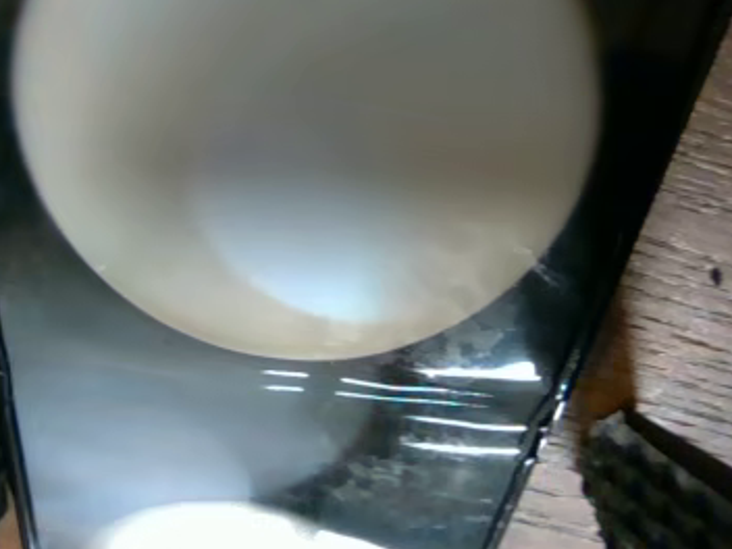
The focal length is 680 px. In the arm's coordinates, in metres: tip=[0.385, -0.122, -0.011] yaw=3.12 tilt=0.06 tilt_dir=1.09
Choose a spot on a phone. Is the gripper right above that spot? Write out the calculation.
Phone: pixel (163, 435)
Going straight down, the gripper lands at: (308, 444)
Offset right in the image ~ -0.020 m
Offset up in the image ~ 0.005 m
Image right, in the arm's axes = (cos(yaw), sin(yaw)) = (cos(3.12), sin(3.12)) = (-1.000, 0.022)
Image up, in the arm's axes = (-sin(yaw), cos(yaw)) = (-0.022, -1.000)
Move = offset right * image right + offset up * image up = -0.020 * (-1.000, 0.022) + 0.005 * (-0.022, -1.000) = (0.020, -0.005) m
Goal = tip + move = (0.385, -0.122) + (0.020, -0.005) = (0.405, -0.127) m
Length of the move = sqrt(0.020**2 + (-0.005)**2) = 0.021 m
Lined up (within 0.02 m)? 0.021 >= 0.02, so no
